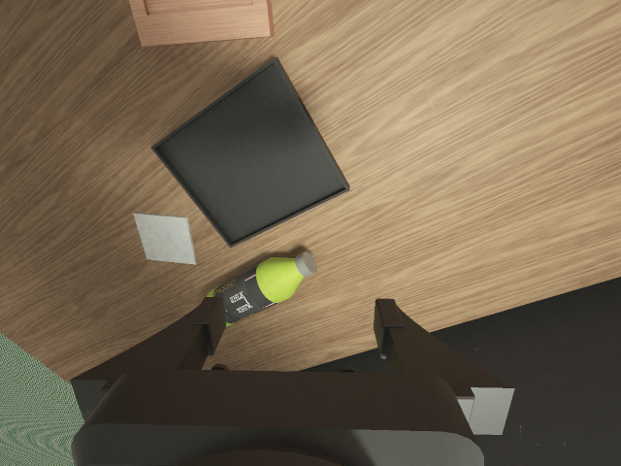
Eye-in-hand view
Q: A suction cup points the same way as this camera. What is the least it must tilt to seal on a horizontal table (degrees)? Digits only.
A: 32
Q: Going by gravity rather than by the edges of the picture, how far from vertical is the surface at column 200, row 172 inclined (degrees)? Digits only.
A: 90
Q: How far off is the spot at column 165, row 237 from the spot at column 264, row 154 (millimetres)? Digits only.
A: 199
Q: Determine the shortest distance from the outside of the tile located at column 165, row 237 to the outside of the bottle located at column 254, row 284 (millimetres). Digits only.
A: 44
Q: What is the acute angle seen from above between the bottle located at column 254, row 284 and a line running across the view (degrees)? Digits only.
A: 36
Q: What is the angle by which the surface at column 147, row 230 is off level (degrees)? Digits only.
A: 0
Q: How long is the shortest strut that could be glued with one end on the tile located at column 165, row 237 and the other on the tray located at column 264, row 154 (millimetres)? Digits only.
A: 33
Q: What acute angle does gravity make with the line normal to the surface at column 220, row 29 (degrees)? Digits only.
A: 0
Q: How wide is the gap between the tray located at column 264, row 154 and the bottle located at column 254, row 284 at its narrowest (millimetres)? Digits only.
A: 35
